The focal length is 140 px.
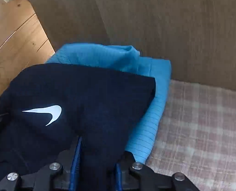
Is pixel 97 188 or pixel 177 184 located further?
pixel 97 188

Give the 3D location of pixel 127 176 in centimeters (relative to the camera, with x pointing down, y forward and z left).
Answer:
(4.8, 7.6, -0.7)

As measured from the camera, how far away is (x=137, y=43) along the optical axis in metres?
0.247

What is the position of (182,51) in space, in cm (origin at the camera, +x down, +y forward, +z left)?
(-7.5, 21.7, -11.2)

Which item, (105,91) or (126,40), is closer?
(105,91)

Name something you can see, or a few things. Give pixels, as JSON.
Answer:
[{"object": "blue garment", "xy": [155, 110]}]

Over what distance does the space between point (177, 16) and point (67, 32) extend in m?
0.238

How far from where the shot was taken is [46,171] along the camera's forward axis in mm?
66

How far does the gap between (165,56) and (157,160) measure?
0.174m

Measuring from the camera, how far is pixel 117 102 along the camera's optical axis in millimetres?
139

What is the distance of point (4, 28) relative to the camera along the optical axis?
0.265 metres

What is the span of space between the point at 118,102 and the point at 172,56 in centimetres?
15.5

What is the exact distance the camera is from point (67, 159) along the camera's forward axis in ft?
0.272

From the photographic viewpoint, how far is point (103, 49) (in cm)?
20.0

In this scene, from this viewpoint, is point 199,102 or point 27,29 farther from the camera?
point 27,29

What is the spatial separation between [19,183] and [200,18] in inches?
10.56

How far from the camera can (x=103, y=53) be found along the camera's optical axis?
0.199 metres

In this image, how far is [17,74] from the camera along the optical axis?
31.2 cm
